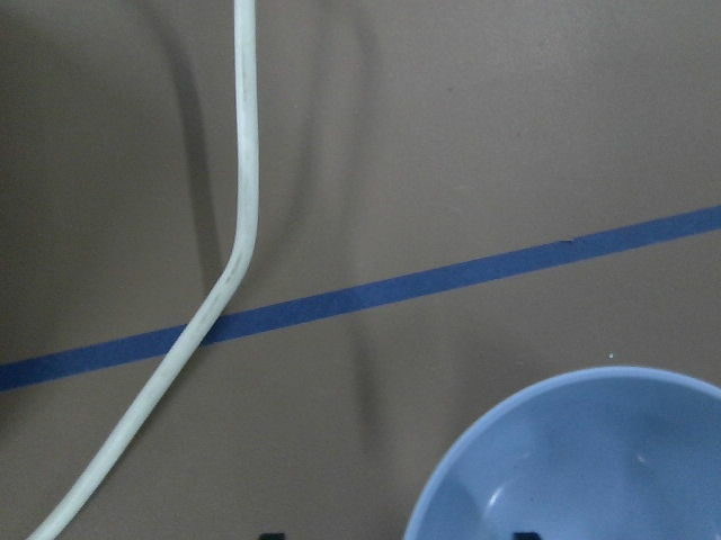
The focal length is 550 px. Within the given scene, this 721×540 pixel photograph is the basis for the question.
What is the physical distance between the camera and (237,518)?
0.687 feet

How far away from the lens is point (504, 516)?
8.36 inches

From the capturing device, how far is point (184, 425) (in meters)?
0.215

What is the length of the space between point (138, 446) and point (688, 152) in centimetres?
26.6

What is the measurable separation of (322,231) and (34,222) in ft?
0.390

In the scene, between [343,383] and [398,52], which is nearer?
[343,383]

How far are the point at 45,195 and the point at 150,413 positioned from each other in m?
0.103

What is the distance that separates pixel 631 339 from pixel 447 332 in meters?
0.078

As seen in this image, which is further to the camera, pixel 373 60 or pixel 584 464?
pixel 373 60

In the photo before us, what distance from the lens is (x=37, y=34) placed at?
244 millimetres

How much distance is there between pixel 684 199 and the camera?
0.246 meters

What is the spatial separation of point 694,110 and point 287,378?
8.65 inches

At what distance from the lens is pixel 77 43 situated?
0.244m

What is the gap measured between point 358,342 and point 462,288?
0.160ft

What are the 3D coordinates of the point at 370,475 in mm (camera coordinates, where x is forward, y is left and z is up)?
(215, 15, -80)

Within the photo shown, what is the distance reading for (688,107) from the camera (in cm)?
25.6

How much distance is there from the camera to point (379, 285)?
230mm

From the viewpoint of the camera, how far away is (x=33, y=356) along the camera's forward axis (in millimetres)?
216

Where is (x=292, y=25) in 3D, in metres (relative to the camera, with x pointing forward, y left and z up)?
(0.253, 0.053, 0.113)

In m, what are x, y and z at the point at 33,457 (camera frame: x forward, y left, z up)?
(0.209, 0.144, -0.072)
